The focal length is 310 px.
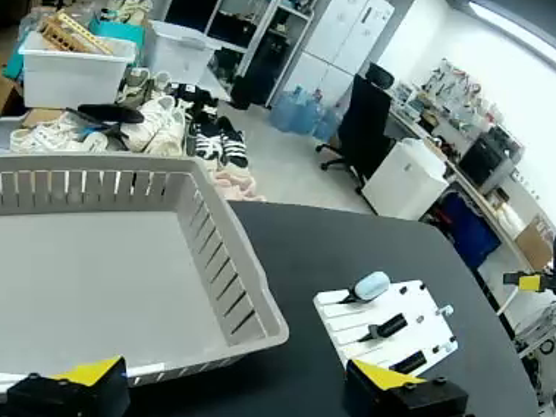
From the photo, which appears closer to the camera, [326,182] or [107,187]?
[107,187]

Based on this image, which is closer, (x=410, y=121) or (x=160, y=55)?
(x=160, y=55)

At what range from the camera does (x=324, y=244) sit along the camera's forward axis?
505 mm

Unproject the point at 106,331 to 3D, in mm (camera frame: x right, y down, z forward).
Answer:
(-156, 110, 236)

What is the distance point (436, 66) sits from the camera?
329.9 centimetres

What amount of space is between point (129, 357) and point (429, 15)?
173.80 inches

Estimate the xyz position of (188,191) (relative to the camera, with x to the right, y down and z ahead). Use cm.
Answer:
(-11.0, -2.2, 37.3)

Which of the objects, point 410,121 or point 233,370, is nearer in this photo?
point 233,370

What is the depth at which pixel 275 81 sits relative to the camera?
3.293 meters

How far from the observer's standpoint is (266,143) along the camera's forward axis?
2.727m

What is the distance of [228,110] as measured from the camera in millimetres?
2950

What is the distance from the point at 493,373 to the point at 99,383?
743mm

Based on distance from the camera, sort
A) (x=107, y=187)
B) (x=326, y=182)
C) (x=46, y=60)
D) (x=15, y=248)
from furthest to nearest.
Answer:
(x=326, y=182) > (x=46, y=60) > (x=107, y=187) > (x=15, y=248)

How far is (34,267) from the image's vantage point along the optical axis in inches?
9.35

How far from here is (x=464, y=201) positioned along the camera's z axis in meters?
2.643

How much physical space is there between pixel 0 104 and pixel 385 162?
271.4 centimetres

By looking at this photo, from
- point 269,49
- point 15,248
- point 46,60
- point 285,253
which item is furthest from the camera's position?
point 269,49

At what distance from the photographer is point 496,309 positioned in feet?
8.221

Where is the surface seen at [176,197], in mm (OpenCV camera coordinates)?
(-129, -16, 383)

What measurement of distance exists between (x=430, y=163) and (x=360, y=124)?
2.289 feet

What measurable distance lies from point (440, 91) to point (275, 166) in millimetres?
2459

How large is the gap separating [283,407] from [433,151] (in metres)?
2.721

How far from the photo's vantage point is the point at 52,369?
7.14 inches
